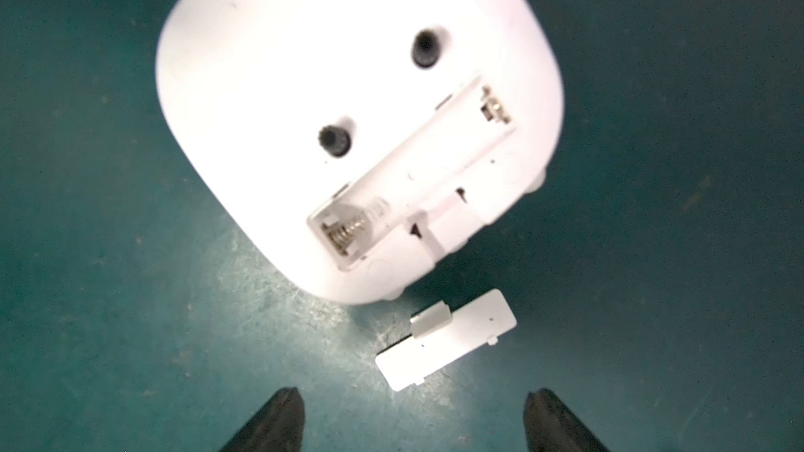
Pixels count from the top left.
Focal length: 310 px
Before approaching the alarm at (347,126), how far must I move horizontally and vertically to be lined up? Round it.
2 cm left and 7 cm up.
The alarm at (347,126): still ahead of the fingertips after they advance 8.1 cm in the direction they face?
Nope.
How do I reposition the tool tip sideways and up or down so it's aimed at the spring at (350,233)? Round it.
About 2 cm left and 4 cm up.
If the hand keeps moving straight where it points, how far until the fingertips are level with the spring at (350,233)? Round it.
About 4 cm, forward only.
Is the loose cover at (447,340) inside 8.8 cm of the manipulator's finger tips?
Yep.
